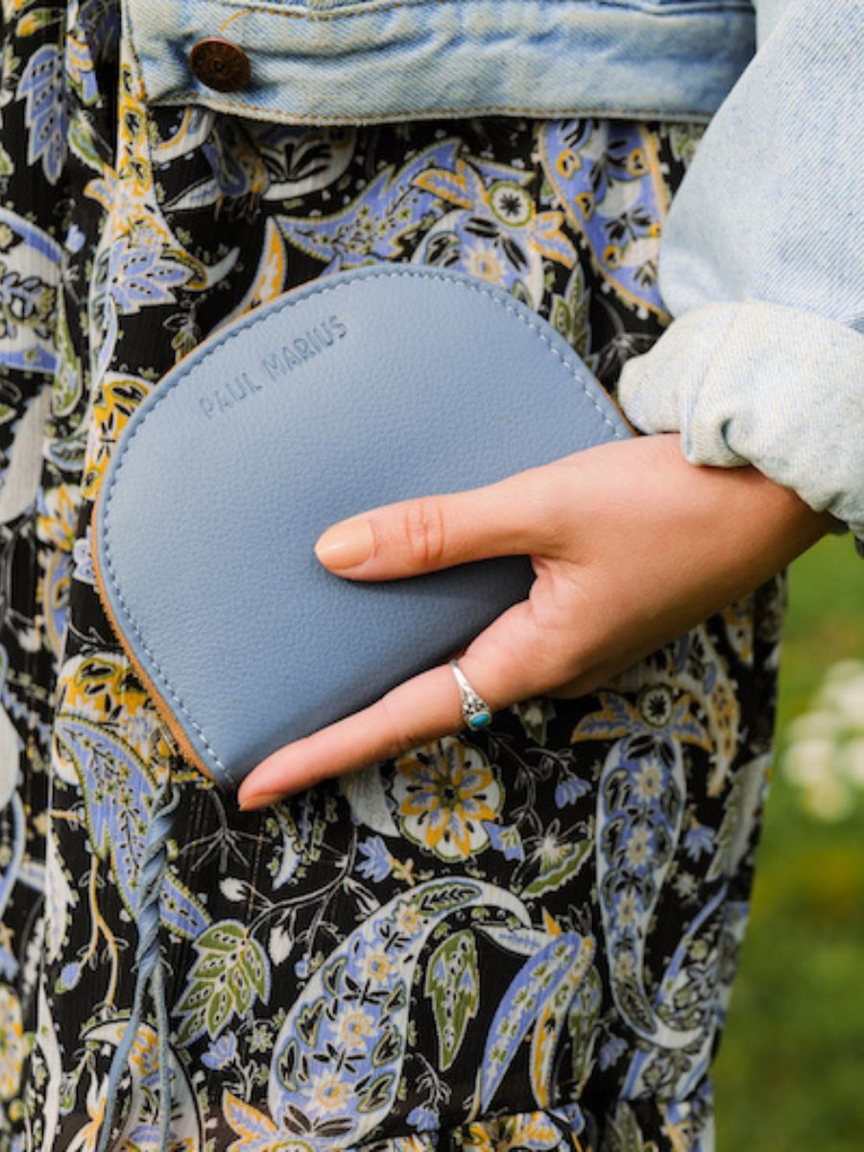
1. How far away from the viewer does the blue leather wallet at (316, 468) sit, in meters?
0.566 meters
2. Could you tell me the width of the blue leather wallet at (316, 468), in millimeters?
142 millimeters
